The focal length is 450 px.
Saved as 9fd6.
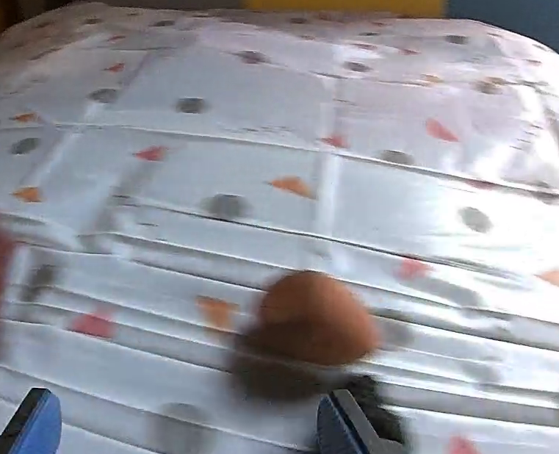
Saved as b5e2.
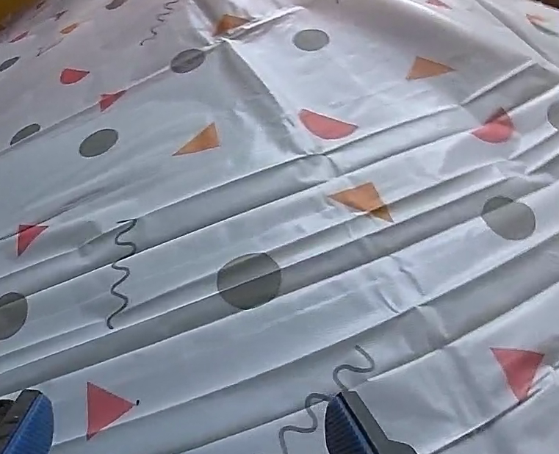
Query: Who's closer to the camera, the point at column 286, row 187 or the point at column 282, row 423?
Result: the point at column 282, row 423
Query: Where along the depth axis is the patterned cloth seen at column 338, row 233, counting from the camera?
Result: ~22.5 cm
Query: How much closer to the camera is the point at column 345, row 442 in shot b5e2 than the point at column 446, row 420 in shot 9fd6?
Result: 12.3 cm
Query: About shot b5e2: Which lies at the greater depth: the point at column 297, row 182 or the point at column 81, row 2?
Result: the point at column 81, row 2
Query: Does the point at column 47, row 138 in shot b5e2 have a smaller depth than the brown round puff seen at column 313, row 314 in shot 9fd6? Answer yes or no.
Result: no
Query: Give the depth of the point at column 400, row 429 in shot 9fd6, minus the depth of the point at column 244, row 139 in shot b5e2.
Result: -8.9 cm
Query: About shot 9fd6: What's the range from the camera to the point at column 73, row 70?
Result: ~50.8 cm
